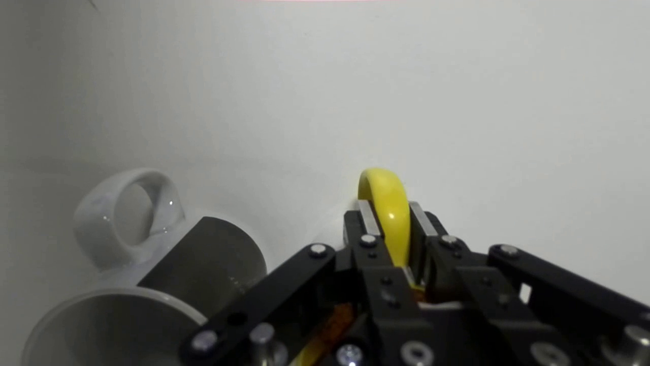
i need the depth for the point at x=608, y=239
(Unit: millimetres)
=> Approx. 242 millimetres.
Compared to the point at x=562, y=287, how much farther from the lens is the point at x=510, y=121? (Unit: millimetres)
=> Approx. 122 millimetres.
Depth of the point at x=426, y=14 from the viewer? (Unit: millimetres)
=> Approx. 209 millimetres.
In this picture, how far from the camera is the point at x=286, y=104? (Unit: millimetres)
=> Approx. 218 millimetres.
